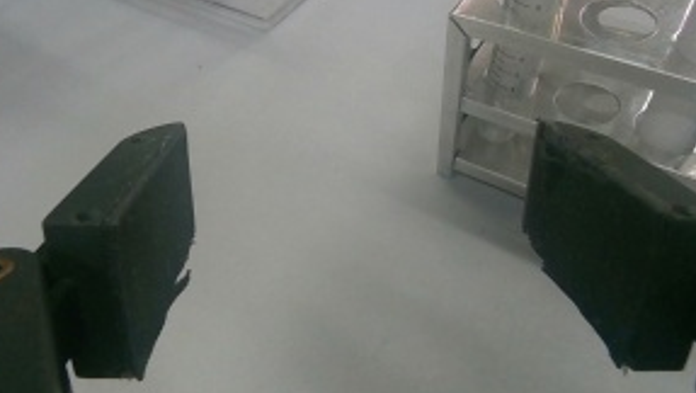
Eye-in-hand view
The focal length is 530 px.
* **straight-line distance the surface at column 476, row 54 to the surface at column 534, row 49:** 4 cm.
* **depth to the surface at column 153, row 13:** 28 cm.
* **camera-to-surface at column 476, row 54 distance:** 18 cm.
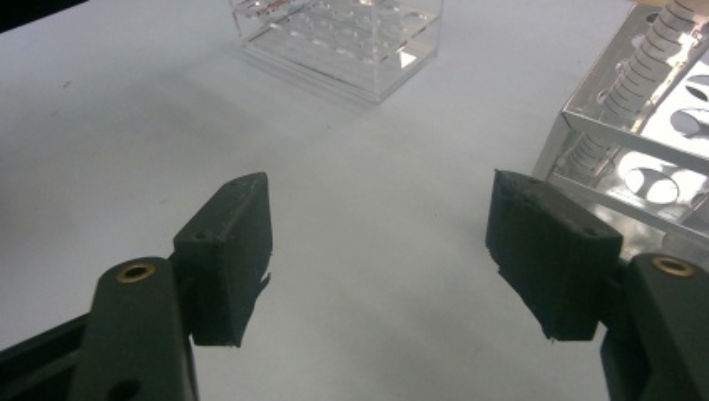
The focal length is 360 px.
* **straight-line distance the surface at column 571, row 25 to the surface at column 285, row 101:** 25 cm.
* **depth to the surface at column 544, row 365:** 15 cm.
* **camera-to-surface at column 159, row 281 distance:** 7 cm.
